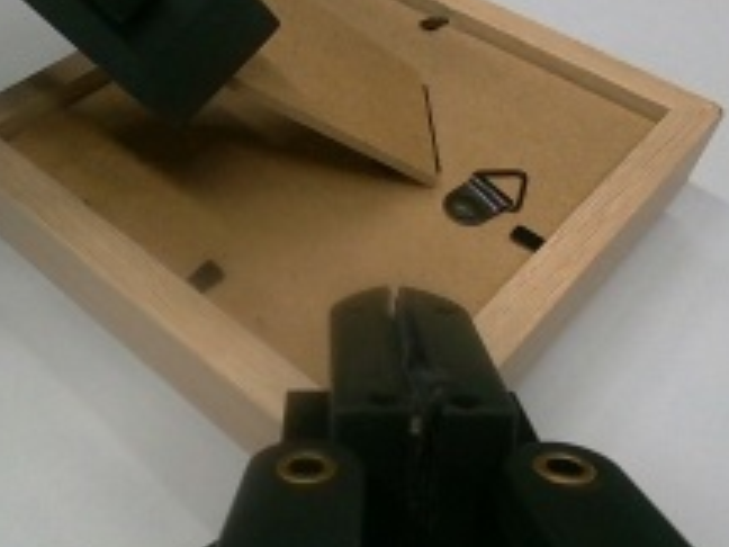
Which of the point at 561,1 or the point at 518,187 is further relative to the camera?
the point at 561,1

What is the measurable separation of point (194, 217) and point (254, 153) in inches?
0.95

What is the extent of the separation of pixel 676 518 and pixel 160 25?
12.1cm

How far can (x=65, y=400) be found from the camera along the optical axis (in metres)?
0.14

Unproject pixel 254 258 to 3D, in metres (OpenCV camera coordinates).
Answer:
(-0.020, -0.003, 0.133)

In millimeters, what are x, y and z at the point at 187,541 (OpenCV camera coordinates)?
(-32, 48, 126)

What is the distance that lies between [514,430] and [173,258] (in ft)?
0.27

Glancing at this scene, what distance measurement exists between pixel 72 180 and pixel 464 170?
7.8cm

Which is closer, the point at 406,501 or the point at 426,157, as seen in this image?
the point at 406,501

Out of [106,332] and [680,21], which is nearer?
[106,332]

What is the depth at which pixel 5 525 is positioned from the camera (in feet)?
0.41

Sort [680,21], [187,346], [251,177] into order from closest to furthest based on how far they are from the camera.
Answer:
[187,346]
[251,177]
[680,21]

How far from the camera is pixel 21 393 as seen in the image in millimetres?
144

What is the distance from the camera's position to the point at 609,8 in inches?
9.72

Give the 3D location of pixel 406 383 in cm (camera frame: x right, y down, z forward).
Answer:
(0.4, 1.2, 7.7)

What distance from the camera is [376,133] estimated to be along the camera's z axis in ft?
0.45

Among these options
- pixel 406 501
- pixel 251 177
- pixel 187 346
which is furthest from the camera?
pixel 251 177

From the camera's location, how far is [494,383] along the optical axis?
0.249ft

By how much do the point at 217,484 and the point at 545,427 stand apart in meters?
0.07

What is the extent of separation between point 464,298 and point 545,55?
0.263ft

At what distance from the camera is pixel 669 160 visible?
0.15 meters

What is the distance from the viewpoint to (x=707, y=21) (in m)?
0.24

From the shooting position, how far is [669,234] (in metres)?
0.18
